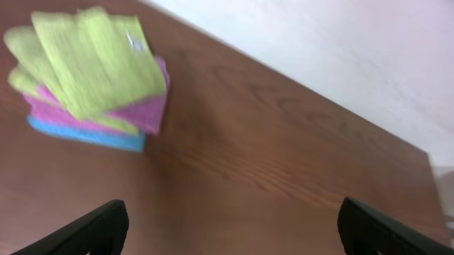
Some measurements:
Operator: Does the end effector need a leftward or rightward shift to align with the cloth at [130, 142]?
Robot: left
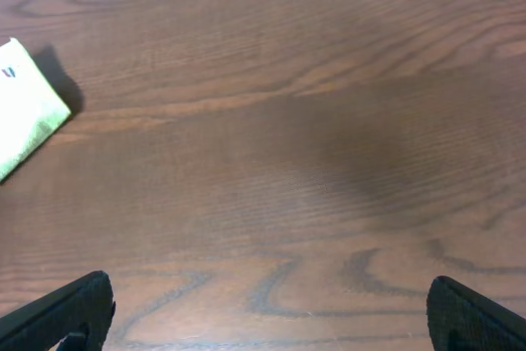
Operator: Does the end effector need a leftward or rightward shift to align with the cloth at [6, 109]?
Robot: left
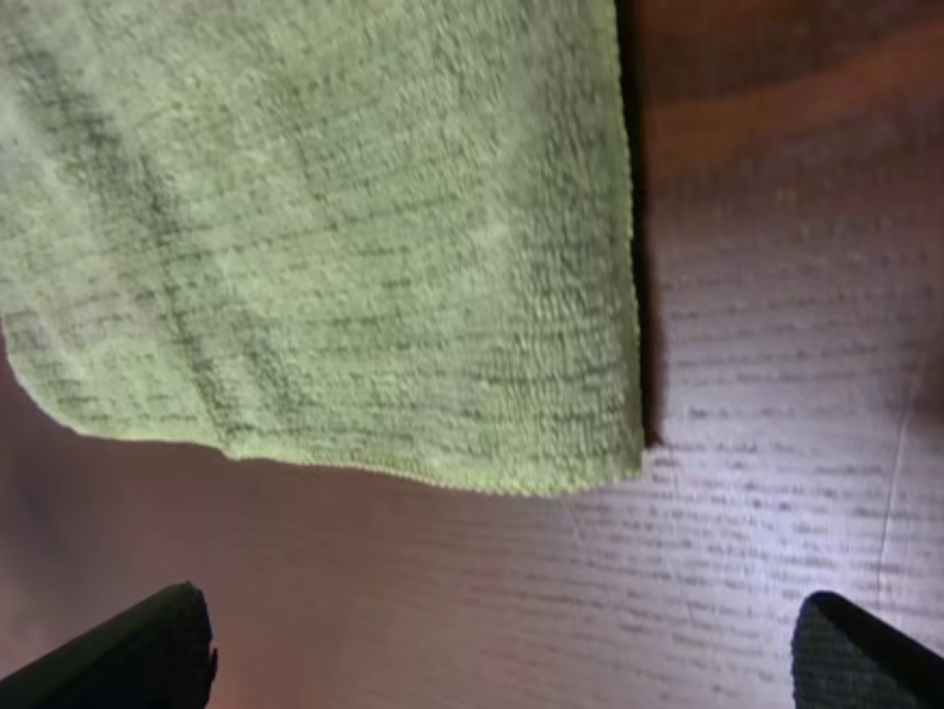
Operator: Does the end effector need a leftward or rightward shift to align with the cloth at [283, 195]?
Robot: left
